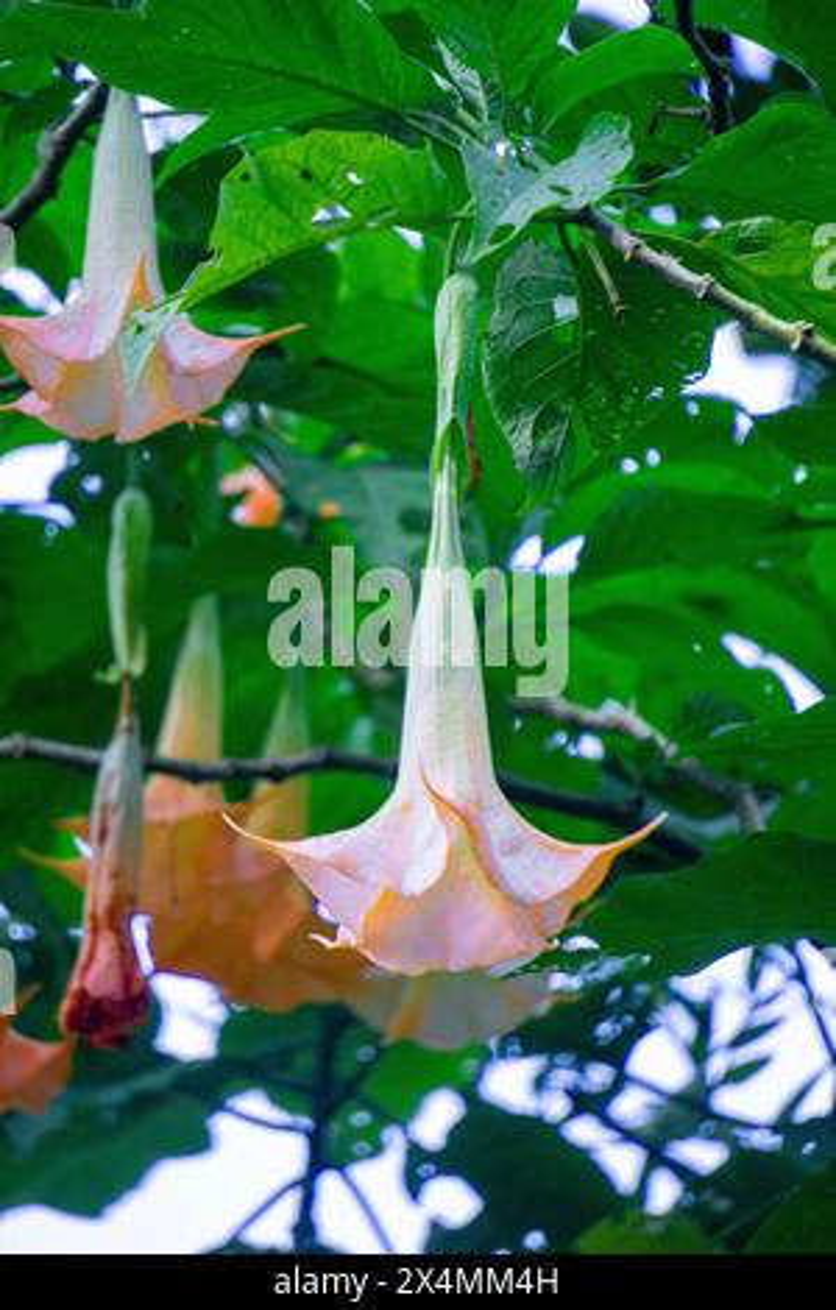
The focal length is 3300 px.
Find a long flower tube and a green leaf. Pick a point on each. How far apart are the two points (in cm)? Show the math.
Long flower tube: at (447, 812), depth ≈ 127.0 cm
Green leaf: at (316, 202), depth ≈ 136.4 cm
Offset in the image plane ≈ 25.3 cm
Depth offset = 136.4 − 127.0 = 9.4 cm
Total distance = √(offset in the image plane² + depth offset²) = √(25.3² + 9.4²) = 27.0 cm
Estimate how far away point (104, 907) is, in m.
1.80
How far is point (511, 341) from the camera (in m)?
1.47
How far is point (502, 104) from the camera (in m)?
1.46
